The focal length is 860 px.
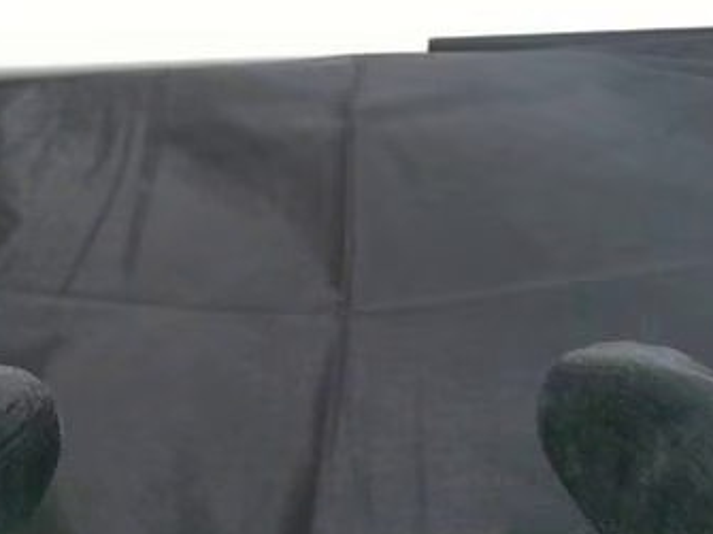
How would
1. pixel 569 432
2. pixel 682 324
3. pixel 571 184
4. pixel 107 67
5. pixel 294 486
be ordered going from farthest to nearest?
pixel 107 67
pixel 571 184
pixel 682 324
pixel 294 486
pixel 569 432

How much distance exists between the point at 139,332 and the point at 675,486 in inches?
8.89

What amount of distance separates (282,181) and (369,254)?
7.3 centimetres

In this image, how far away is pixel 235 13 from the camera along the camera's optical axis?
52.5cm

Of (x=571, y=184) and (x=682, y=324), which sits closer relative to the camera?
(x=682, y=324)

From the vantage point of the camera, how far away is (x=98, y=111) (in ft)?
1.48

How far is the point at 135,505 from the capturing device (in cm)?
21.2

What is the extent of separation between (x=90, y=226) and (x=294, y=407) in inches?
5.97

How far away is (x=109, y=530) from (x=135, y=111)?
29.1 cm

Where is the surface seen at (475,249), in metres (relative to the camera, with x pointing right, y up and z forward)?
(0.043, 0.006, 0.329)

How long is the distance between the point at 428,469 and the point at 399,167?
186mm

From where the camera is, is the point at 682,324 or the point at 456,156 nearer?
the point at 682,324

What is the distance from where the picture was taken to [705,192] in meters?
0.36

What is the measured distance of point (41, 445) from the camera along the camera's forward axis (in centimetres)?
8.7

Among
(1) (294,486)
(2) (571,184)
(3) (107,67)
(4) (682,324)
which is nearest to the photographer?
(1) (294,486)

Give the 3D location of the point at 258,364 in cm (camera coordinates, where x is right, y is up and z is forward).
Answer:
(-3.1, -3.0, 26.7)

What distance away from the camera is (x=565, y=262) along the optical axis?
0.32m

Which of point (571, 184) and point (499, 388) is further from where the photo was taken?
point (571, 184)

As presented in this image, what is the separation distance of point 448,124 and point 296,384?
7.93 inches

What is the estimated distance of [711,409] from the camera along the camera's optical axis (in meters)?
0.08

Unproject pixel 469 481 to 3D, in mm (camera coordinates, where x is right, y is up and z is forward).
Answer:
(28, -55, 225)

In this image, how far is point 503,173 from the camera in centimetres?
38.0

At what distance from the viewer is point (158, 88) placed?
1.531 feet
